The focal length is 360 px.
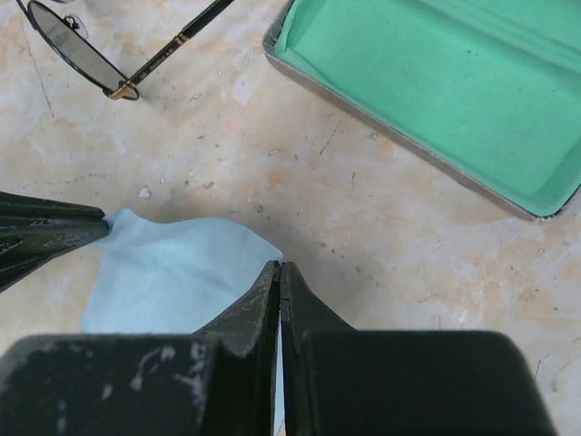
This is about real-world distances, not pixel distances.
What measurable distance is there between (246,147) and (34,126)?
159 mm

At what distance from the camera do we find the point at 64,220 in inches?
6.25

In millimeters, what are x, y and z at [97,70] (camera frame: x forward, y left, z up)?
(188, 103, 80)

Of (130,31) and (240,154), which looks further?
(130,31)

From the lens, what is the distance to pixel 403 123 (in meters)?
0.176

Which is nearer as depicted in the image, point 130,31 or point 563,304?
point 563,304

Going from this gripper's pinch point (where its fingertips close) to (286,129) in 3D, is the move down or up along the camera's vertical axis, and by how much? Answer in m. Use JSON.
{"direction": "up", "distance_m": 0.070}

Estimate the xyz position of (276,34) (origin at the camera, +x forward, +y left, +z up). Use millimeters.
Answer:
(186, 7, 99)

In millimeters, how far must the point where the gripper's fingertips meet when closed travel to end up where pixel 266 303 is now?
53

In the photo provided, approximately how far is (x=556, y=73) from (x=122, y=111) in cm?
23.4

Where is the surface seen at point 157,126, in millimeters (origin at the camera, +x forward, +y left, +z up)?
(216, 81, 57)

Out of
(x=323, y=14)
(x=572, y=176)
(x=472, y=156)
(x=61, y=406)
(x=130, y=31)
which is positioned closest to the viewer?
(x=61, y=406)

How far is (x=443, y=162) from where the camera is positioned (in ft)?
0.518

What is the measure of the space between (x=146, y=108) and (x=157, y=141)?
0.023 m

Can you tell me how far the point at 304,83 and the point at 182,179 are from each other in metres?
0.089

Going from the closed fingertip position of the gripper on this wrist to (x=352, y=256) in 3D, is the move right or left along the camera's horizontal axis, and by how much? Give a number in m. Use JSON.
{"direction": "right", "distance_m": 0.036}

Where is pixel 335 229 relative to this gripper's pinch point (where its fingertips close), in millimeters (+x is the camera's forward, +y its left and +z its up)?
(36, -27, 16)

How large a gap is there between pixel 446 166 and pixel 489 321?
0.075 m

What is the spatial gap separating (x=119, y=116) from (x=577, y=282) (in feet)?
0.862

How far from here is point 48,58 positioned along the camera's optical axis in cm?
24.1

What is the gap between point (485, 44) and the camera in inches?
6.54

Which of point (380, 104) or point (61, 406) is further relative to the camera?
point (380, 104)

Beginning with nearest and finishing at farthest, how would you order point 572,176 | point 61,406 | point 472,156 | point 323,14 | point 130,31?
1. point 61,406
2. point 572,176
3. point 472,156
4. point 323,14
5. point 130,31

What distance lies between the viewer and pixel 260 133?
0.198 m

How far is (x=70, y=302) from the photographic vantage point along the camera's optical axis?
226 millimetres

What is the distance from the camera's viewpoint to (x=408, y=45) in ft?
0.585

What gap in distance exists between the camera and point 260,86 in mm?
200
